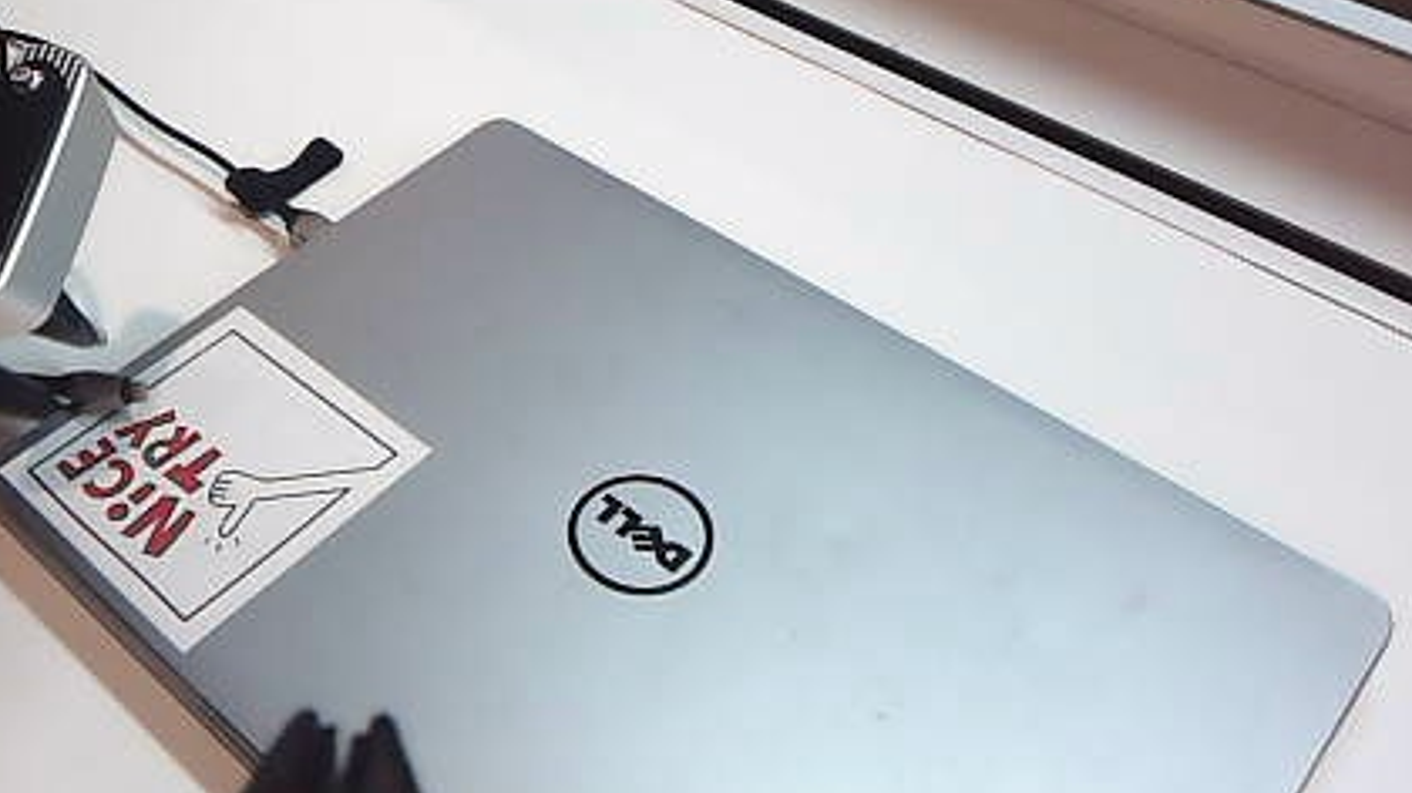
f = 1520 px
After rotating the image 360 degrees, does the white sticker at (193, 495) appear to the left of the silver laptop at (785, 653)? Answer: yes
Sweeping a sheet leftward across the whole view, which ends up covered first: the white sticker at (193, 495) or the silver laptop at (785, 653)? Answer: the silver laptop
